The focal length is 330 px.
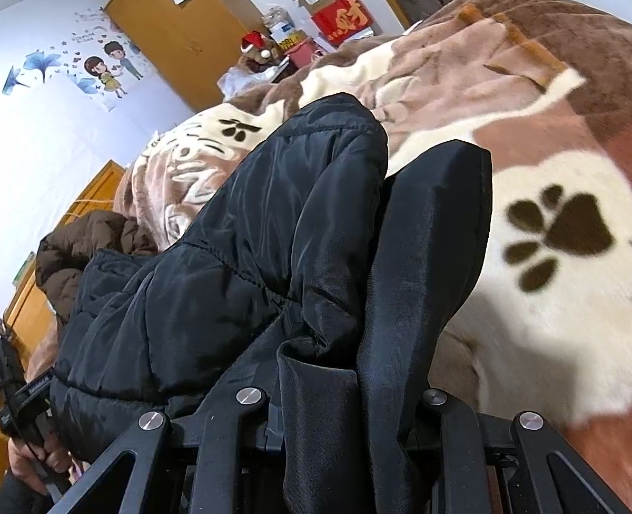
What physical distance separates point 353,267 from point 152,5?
2.781 metres

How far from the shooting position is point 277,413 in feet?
0.245

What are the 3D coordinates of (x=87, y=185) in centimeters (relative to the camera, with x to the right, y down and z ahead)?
(-127.9, -38.8, 144.5)

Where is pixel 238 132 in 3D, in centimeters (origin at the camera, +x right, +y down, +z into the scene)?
(-22.7, -35.5, 86.7)

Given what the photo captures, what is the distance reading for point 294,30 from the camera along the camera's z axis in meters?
2.165

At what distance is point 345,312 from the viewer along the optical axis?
0.093 meters

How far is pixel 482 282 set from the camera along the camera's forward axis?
0.284m

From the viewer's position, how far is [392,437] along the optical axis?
67mm

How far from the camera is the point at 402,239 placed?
91mm

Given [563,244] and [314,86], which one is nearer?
[563,244]

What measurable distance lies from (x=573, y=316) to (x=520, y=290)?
0.059 meters

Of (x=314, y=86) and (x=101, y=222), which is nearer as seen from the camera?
(x=101, y=222)

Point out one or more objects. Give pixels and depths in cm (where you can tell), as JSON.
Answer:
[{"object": "wooden wardrobe", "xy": [181, 25], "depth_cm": 181.6}, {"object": "black jacket", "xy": [245, 268]}]

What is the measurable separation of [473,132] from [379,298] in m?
0.408

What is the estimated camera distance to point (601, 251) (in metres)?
0.197

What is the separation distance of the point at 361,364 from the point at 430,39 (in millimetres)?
856

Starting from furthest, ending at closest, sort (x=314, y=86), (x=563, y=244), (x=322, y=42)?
(x=322, y=42) > (x=314, y=86) > (x=563, y=244)

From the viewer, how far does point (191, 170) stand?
792 millimetres
